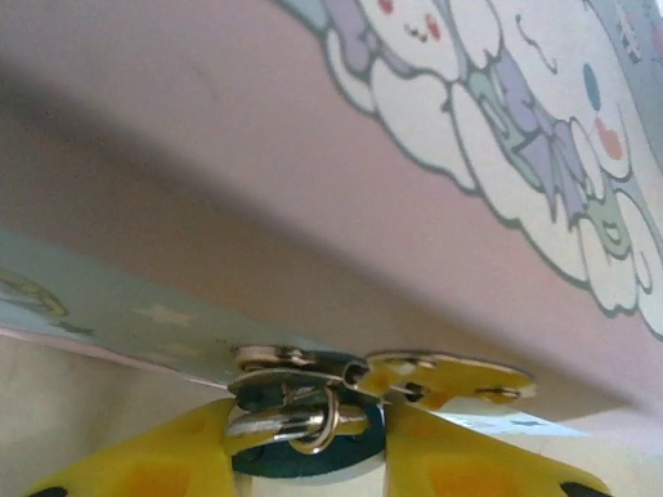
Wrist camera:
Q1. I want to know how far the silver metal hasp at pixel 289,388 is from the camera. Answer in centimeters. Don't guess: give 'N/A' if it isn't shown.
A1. 7.5 centimeters

